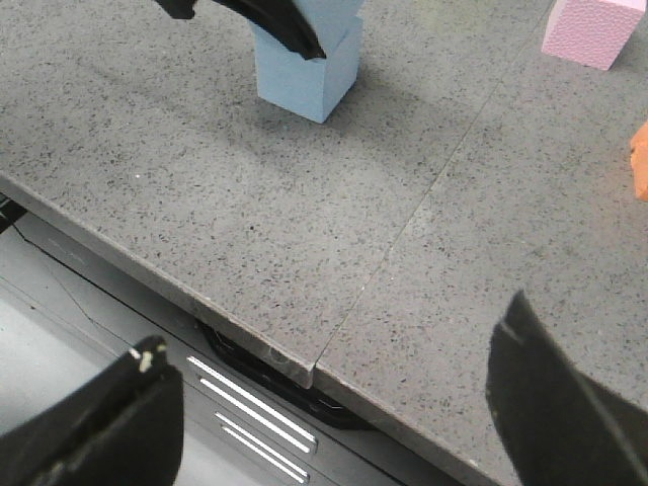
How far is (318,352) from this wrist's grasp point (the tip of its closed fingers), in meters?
0.175

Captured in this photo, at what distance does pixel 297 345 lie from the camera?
0.289 metres

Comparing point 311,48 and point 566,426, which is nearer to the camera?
point 566,426

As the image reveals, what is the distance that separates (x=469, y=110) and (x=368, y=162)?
4.13 inches

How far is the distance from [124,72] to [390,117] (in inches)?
8.68

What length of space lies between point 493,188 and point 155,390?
31.5 cm

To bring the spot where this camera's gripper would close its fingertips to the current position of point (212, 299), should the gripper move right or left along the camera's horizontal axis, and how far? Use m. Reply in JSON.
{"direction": "left", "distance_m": 0.069}

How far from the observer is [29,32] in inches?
16.99

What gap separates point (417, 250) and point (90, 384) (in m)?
0.264

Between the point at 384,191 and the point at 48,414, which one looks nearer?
the point at 48,414

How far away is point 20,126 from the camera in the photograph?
372mm

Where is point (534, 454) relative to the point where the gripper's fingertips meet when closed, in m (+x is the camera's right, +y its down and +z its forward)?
(0.037, 0.009, -0.023)

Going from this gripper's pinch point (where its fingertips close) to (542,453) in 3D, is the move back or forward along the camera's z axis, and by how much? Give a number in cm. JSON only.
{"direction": "back", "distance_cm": 2.6}

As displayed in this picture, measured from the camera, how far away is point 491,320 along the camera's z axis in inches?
12.08

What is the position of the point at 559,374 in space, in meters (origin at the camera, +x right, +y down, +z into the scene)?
(0.042, 0.025, 0.089)

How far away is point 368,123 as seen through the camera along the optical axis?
15.56 inches

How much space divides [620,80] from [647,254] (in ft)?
0.607

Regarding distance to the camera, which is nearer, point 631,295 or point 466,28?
point 631,295

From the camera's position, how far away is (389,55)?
1.455 feet

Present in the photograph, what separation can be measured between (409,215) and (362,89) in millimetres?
130

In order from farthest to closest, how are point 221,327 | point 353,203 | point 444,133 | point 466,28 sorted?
point 466,28
point 444,133
point 353,203
point 221,327

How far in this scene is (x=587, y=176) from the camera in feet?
1.236

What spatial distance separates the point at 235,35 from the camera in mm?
445

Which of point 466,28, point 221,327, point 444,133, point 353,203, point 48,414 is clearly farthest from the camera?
point 466,28

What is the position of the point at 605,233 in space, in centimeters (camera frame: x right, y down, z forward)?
(19.8, 0.1, 34.9)

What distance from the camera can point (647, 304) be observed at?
31.9 centimetres

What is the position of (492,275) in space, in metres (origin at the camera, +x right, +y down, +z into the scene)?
(0.111, 0.029, 0.324)
